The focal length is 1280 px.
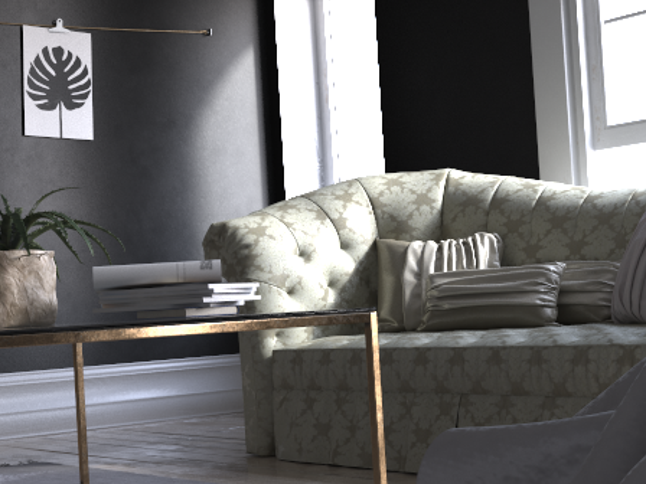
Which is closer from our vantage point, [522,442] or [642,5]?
[522,442]

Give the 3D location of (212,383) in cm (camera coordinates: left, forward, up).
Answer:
(61, 707, -79)

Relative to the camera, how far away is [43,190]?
6.49 m

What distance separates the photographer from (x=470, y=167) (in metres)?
6.34

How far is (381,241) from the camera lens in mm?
5331

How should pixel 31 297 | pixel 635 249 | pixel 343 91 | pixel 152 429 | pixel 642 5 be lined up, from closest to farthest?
pixel 31 297 → pixel 635 249 → pixel 642 5 → pixel 152 429 → pixel 343 91

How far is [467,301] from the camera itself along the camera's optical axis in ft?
15.5

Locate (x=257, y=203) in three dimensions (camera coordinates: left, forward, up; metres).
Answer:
(0.38, 7.40, 0.22)

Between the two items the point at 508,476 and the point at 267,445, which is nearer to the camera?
the point at 508,476

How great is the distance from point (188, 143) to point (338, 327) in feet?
7.47

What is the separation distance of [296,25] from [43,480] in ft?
12.6

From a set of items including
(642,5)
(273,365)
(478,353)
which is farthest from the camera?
(642,5)

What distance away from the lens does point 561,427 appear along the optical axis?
678mm

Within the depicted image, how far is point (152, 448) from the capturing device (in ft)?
17.9

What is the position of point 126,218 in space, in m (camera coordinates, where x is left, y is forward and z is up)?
(1.06, 6.80, 0.13)

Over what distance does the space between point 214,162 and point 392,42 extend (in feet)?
4.05

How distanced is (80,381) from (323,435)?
97 centimetres

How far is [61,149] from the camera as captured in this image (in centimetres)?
657

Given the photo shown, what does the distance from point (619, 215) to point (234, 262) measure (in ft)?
4.84

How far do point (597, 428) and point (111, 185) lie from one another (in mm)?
6237

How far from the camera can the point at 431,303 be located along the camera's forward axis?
15.8 ft

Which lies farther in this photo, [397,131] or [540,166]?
[397,131]

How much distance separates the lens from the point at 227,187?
7.26 meters
